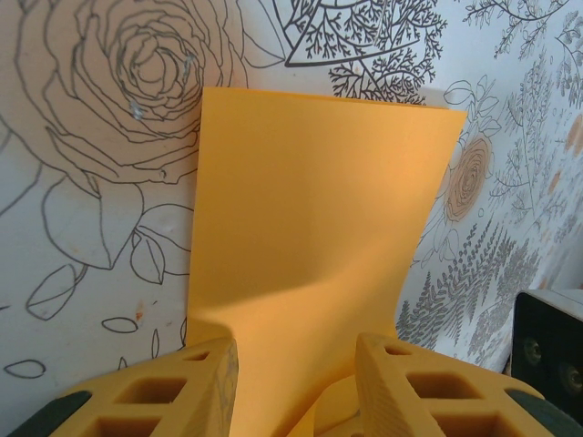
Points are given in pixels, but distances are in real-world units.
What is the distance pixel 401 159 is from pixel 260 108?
0.056 meters

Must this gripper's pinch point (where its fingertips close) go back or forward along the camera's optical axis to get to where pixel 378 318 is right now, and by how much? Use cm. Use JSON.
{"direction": "forward", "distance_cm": 5.0}

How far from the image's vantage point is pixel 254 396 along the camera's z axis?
0.348ft

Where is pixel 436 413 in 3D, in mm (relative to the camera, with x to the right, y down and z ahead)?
(24, 32, 58)

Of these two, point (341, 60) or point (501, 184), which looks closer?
point (341, 60)

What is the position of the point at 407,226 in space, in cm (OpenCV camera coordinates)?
(4.4, 0.3, 13.0)

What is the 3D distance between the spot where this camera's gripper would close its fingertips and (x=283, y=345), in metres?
0.014

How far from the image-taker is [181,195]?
0.226 ft

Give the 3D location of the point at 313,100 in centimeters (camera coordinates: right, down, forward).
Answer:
(0.6, -2.6, 7.9)

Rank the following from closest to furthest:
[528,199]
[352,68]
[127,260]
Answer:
[127,260], [352,68], [528,199]

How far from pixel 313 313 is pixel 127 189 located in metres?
0.070

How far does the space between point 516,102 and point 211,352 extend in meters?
0.175

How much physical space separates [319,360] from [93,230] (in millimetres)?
91

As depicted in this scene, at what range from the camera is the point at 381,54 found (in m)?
0.093

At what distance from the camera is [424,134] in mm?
114

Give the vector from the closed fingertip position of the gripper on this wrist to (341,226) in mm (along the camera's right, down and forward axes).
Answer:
(13, -33, 10)

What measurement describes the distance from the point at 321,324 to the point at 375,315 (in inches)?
1.36

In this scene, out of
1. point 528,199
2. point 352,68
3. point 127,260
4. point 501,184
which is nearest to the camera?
point 127,260

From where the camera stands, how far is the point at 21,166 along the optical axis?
0.050 metres

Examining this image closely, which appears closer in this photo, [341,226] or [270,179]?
[270,179]

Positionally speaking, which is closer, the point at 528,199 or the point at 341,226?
the point at 341,226

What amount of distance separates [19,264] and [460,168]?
0.153 m

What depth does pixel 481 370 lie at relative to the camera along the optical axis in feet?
0.227

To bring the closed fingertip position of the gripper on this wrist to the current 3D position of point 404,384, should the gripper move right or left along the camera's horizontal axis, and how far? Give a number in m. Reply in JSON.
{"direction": "right", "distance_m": 0.020}

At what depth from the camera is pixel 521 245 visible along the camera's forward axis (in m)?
0.279

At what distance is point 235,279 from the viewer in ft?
0.278

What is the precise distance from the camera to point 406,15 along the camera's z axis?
94mm
